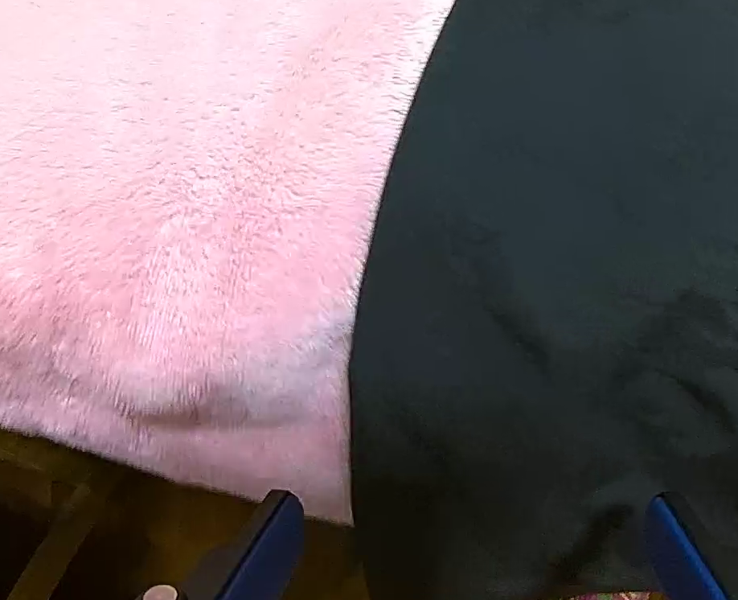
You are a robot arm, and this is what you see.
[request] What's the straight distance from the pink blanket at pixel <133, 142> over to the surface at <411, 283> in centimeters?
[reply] About 8.3 centimeters.
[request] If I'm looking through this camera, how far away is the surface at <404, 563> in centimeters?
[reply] About 13.0 centimeters.
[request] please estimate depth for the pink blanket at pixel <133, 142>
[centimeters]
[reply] About 11.8 centimeters.
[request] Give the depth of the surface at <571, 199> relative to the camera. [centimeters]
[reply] About 11.0 centimeters.
